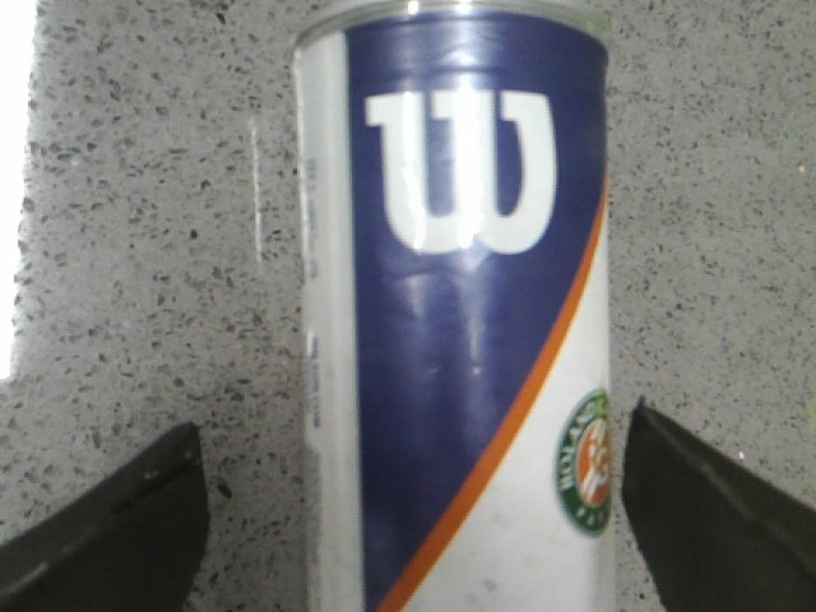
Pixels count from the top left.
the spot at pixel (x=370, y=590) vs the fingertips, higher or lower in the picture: lower
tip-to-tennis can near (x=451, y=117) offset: 0.4 centimeters to the right; 6.3 centimeters up; 1.0 centimeters back
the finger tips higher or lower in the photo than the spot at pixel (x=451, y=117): lower
